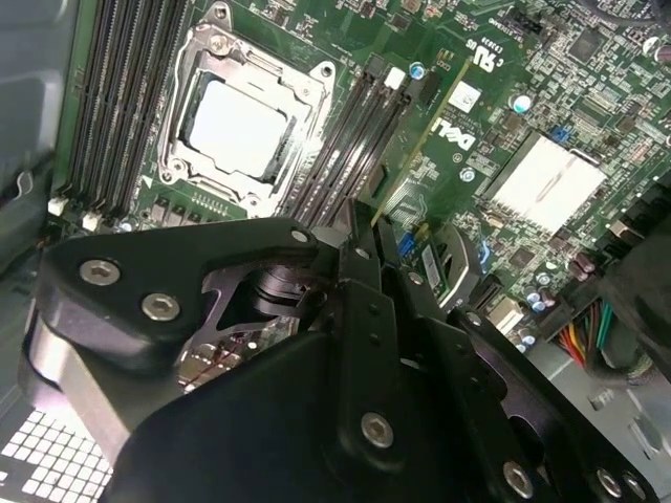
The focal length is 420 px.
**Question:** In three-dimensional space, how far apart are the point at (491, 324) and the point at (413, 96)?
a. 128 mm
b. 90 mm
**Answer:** a

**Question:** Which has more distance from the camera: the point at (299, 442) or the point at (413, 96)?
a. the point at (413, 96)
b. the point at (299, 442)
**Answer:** a

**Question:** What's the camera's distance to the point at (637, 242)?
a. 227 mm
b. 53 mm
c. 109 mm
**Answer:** a

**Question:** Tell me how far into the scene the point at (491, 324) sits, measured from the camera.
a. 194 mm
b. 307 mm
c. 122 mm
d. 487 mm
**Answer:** c

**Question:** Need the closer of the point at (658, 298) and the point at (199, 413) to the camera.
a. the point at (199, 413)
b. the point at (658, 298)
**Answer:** a

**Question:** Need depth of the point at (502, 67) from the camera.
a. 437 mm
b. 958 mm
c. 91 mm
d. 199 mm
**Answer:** d

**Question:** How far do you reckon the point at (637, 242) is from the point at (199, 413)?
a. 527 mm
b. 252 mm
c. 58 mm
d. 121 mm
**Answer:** b

